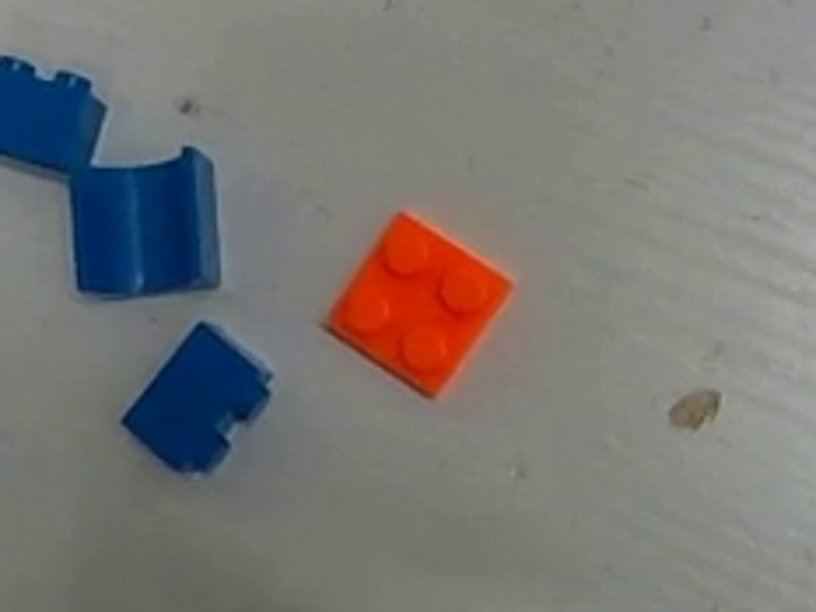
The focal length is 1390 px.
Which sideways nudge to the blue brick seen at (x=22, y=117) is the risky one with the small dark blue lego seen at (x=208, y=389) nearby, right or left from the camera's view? Right
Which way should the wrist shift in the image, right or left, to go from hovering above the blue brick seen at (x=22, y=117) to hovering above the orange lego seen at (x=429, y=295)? Right
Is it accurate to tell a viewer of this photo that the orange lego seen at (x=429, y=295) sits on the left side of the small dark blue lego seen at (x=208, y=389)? No
